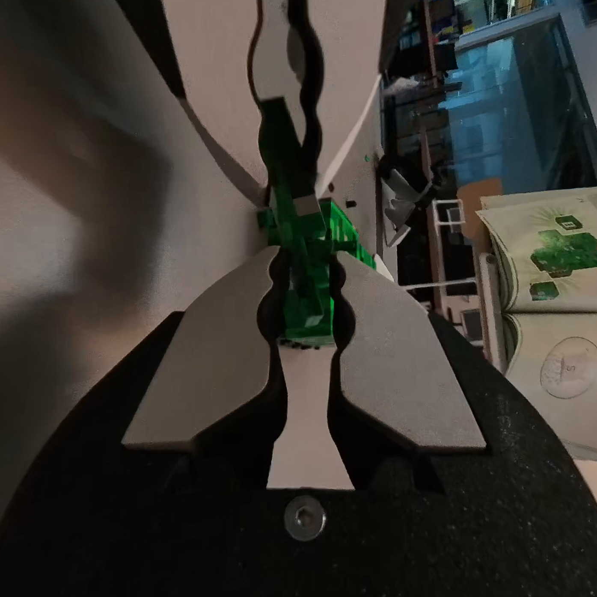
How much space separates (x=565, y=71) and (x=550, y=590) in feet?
19.866

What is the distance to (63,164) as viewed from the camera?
12.3 cm

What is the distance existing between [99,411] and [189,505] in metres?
0.030

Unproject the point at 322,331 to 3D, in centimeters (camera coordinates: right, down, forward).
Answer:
(1.5, 2.0, 21.7)

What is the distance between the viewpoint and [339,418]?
0.238 feet

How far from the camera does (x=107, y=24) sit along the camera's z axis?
141 mm

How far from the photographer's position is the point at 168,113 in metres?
0.170

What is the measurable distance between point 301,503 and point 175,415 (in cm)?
3.0

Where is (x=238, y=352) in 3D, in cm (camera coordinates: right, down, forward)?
(-1.4, 1.2, 8.3)

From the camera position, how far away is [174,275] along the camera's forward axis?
167 mm

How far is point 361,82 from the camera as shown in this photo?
116 mm

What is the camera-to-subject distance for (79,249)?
127 mm

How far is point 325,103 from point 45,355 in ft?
0.415

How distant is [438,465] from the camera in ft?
0.201

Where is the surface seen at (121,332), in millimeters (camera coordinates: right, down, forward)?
(-70, 13, 140)

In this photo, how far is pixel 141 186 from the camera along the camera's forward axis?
15.2cm
